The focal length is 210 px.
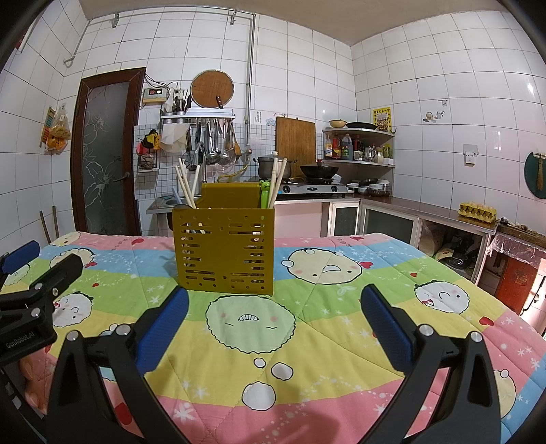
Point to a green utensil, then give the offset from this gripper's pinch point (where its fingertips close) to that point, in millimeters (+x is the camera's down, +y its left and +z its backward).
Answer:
(264,192), offset (-89, 16, -218)

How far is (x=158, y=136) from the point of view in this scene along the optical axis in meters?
1.24

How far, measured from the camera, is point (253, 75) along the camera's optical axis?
1534mm

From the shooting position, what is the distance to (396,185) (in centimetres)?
182.0

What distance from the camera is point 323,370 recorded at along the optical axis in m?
0.16

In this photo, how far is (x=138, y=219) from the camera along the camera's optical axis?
4.716 feet

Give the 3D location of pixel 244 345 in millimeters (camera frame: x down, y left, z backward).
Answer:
(131, 31, -199)

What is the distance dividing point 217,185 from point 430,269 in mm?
425

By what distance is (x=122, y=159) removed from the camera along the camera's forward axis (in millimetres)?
1282

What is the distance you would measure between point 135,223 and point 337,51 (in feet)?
9.34

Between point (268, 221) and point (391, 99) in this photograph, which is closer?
point (268, 221)

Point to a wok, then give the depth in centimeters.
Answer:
(319, 170), 156.0 centimeters

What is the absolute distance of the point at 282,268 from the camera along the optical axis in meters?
0.38

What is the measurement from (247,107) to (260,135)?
0.28m

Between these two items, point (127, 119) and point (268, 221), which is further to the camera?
point (127, 119)

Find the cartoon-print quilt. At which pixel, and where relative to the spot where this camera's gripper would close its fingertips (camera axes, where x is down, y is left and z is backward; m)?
(324, 328), offset (0.087, -0.060, -0.095)

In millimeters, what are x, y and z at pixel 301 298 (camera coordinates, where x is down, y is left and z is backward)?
(107, -40, -291)

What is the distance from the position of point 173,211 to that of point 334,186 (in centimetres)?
143.0

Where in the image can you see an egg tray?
(477,209)

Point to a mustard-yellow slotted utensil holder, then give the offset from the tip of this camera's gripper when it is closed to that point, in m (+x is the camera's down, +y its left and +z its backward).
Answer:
[224, 251], offset (0.002, 0.072, -0.164)

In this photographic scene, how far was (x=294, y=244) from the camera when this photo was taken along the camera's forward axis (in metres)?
0.48

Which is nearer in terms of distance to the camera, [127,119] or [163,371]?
[163,371]
